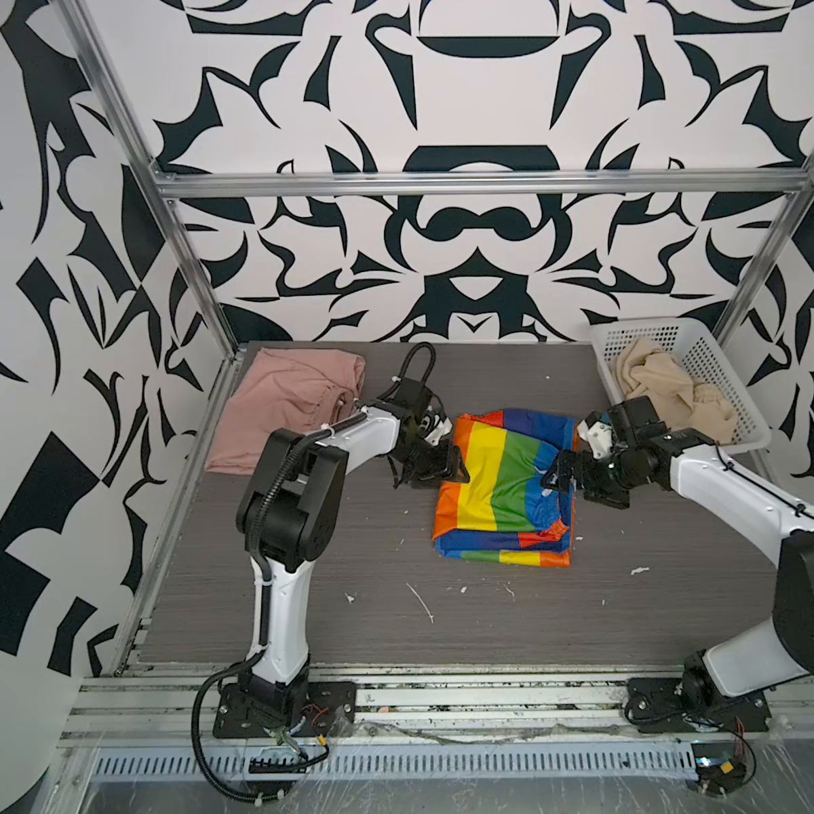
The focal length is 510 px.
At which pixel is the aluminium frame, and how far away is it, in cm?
(572, 710), 76.5 cm
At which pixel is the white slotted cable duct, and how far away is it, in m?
(574, 762), 0.718 m
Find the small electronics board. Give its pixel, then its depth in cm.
(719, 770), 71.7 cm
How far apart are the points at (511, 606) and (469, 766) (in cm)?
23.1
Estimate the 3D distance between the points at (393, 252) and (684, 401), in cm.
67.8
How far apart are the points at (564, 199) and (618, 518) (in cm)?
62.5
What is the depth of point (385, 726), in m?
0.741
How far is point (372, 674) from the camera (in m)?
0.807
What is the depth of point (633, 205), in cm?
101.8
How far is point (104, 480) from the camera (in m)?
0.845
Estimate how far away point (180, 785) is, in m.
0.696
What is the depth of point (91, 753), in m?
0.720
